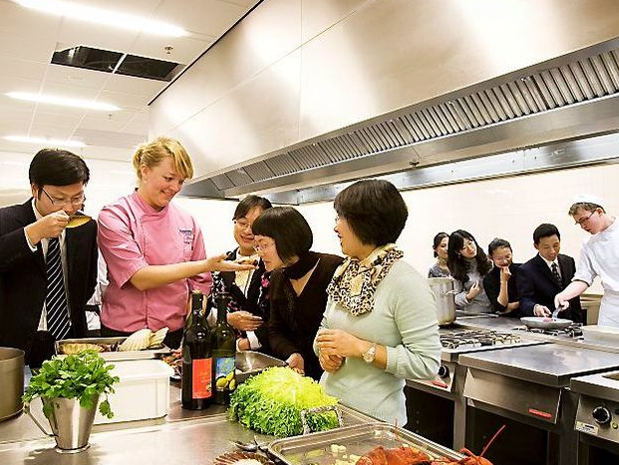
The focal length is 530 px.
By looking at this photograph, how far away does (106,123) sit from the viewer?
292 inches

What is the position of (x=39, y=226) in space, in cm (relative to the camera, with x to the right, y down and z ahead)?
(-97, -2, 185)

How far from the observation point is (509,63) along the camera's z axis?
244 centimetres

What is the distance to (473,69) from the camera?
2.59 metres

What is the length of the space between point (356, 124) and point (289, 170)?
1.18 m

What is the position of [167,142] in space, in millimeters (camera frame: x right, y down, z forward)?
(-617, -391, 2283)

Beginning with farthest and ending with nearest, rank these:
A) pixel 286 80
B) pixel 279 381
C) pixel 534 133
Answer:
pixel 286 80 → pixel 534 133 → pixel 279 381

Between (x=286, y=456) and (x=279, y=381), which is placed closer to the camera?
(x=286, y=456)

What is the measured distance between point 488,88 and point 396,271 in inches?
50.3

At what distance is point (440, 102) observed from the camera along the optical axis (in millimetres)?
2832

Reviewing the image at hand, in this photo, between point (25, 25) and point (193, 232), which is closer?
point (193, 232)

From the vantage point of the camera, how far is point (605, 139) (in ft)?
9.17

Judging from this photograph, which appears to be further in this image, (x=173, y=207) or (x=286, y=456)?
(x=173, y=207)

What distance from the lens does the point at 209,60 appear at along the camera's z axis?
505 cm

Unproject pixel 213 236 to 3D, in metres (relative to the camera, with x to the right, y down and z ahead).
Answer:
(-1.59, 0.08, 8.68)

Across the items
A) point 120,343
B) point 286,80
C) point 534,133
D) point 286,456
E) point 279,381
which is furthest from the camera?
point 286,80

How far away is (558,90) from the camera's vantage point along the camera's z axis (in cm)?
246

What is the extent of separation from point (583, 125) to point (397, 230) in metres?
1.16

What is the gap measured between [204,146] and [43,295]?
3.45 metres

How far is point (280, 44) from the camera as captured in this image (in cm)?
401

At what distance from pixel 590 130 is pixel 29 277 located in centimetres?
247

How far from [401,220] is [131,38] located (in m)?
3.75

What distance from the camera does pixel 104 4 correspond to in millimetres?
4020
